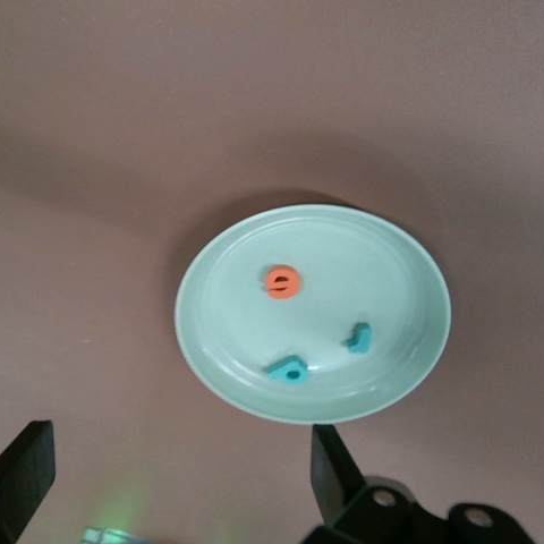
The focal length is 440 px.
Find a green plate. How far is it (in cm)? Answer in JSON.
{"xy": [365, 272], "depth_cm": 31.7}
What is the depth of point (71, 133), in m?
0.301
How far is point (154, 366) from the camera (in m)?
0.401
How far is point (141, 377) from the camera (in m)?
0.411
